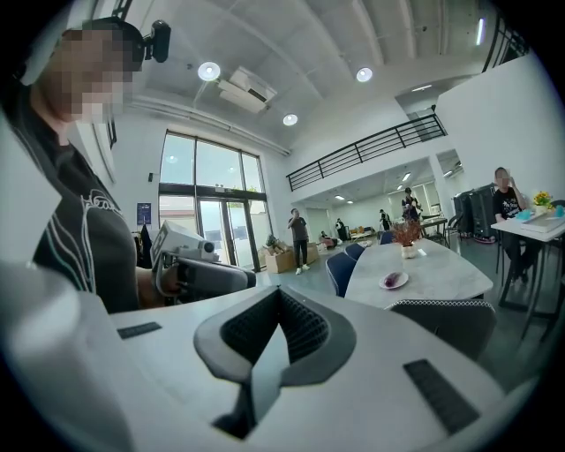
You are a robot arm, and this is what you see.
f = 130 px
> does the camera sit more than 2.1 m from pixel (213,207)
True or false?
true
> Estimate how far from the lens pixel (222,220) is.
roughly 3.78 m
> Please compute the straight-line distance between pixel (386,225) and pixel (248,158).
roughly 7.83 m
> how far away is pixel (279,183) from the camera in this shot
roughly 5.59 m
> Say the depth of pixel (248,158).
roughly 5.02 m
> Tell me the distance from the viewpoint to pixel (317,216).
roughly 7.02 m
> what depth is pixel (386,225) at
roughly 6.34 m
